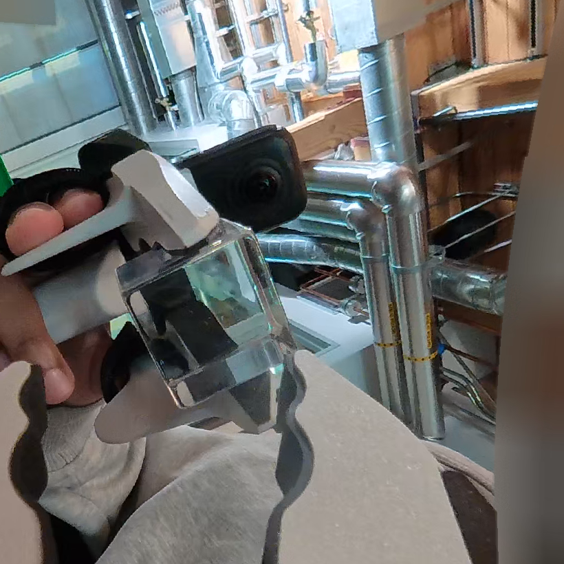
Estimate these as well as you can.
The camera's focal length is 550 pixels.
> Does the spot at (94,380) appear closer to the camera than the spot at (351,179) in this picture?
yes
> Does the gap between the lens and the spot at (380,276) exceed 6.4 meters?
no
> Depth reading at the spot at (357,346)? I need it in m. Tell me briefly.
The spot at (357,346) is at a depth of 3.64 meters.
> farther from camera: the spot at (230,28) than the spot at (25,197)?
yes
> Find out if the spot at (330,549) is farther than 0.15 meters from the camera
no
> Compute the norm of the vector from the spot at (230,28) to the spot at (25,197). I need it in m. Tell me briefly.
The spot at (230,28) and the spot at (25,197) are 4.94 meters apart.
